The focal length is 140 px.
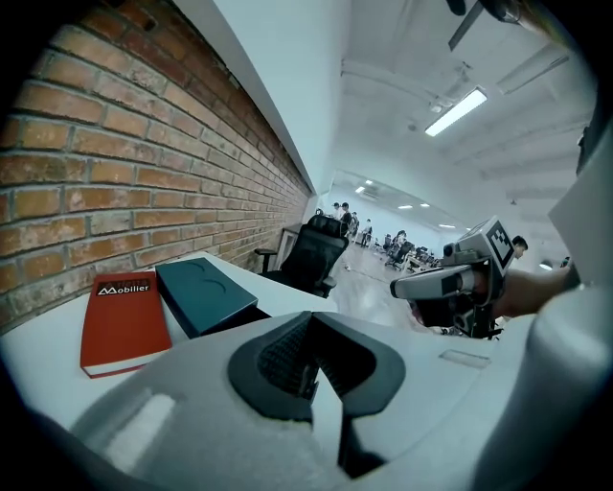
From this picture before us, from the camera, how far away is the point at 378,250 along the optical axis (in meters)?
4.81

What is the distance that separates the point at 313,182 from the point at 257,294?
1859 millimetres

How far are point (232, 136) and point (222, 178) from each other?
18.5cm

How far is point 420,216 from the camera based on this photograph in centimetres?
436.2

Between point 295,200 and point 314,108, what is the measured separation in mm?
1159

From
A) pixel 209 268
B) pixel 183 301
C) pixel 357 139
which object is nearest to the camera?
pixel 183 301

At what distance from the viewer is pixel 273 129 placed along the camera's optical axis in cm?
67.8

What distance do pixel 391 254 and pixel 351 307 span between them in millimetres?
3623

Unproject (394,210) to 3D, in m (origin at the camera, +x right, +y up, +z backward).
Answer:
(2.965, 1.128, -4.492)

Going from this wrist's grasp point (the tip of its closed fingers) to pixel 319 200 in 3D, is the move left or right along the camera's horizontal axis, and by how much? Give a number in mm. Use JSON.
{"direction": "right", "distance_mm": 244}

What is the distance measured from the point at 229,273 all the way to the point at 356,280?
2.80m

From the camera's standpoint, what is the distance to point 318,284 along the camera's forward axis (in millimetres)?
1269

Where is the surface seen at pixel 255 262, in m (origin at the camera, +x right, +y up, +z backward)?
(-0.465, -0.168, -1.223)

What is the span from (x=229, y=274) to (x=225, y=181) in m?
0.41

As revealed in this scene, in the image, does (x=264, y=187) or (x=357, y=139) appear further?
(x=357, y=139)

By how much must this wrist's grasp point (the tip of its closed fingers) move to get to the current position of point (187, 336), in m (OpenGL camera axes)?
(-0.249, -0.132, -0.098)

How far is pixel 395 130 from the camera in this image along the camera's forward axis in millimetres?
2230

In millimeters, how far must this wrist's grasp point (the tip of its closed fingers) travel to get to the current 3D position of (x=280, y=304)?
352

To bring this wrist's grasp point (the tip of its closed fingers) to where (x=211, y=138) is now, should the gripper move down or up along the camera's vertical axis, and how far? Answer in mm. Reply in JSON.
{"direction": "up", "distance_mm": 430}

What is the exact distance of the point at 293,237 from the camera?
1881 mm

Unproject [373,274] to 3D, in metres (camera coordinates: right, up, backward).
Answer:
(1.667, -0.811, -3.479)

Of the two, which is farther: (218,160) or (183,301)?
(218,160)

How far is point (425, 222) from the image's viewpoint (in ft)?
14.29

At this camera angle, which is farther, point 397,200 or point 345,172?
point 397,200

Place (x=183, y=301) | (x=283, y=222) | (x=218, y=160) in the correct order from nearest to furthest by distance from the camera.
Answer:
(x=183, y=301) < (x=218, y=160) < (x=283, y=222)

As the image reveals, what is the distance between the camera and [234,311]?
0.824 ft

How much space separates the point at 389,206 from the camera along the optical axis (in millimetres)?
4494
